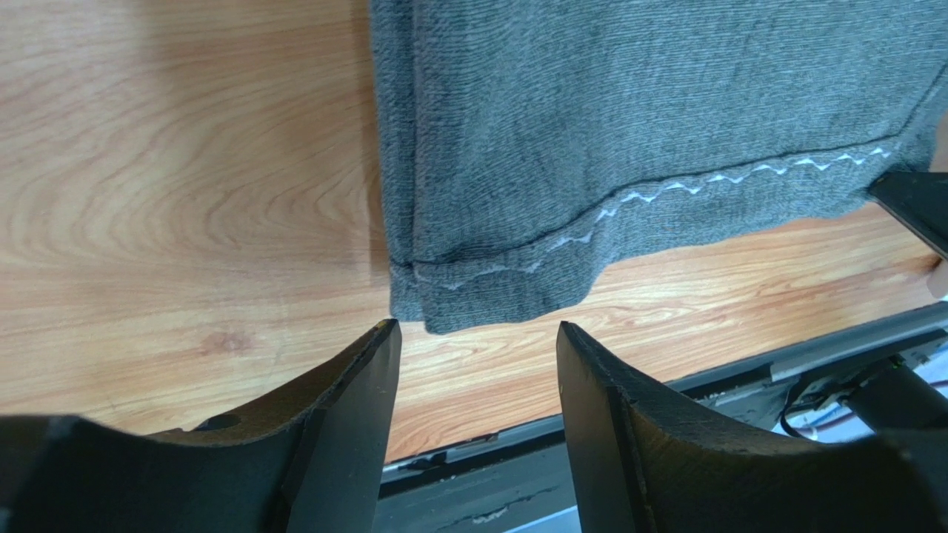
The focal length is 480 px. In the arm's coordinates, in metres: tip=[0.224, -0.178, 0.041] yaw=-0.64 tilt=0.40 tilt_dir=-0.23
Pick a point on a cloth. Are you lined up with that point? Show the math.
Cloth: at (610, 132)
Where the gripper would land: (466, 307)
Error right in the picture ≈ 0.056 m
Error up in the picture ≈ 0.045 m
Picture right, in the arm's axes = (cos(yaw), sin(yaw)) = (cos(-0.64), sin(-0.64)) = (0.802, -0.597)
Picture up, in the arm's axes = (-sin(yaw), cos(yaw)) = (0.597, 0.802)
Move = error right × picture right + error up × picture up = 0.056 × (0.802, -0.597) + 0.045 × (0.597, 0.802) = (0.072, 0.003) m
Target = tip + move = (0.224, -0.178) + (0.072, 0.003) = (0.296, -0.175) m
Distance to move = √(0.072² + 0.003²) = 0.072 m
Lined up (within 0.02 m)? 0.072 ≥ 0.02, so no
